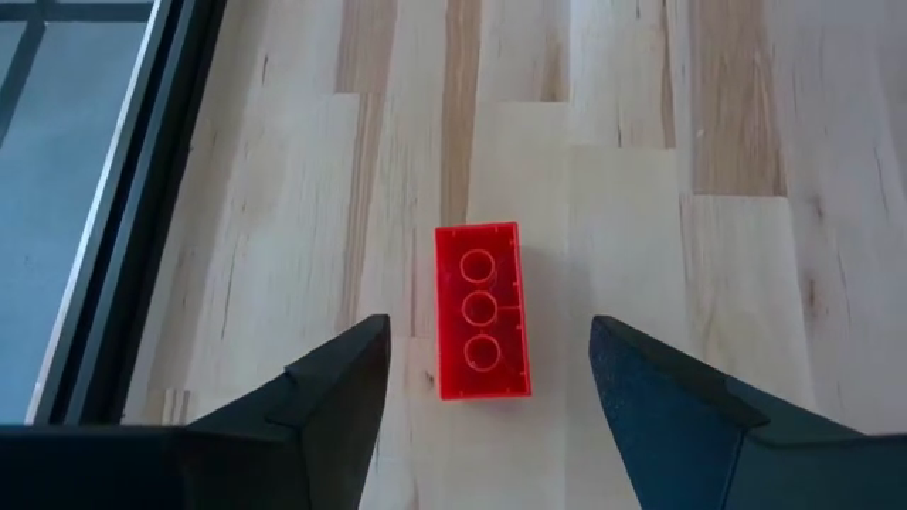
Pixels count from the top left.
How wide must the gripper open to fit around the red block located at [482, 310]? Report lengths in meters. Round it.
The red block located at [482, 310]: about 0.03 m.

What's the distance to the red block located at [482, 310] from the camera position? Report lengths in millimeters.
It's 170 mm away.

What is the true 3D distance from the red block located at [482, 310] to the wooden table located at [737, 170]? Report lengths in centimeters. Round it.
Best guess: 13 cm.

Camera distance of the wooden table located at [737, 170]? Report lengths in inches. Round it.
The camera is 8 in from the wooden table located at [737, 170].

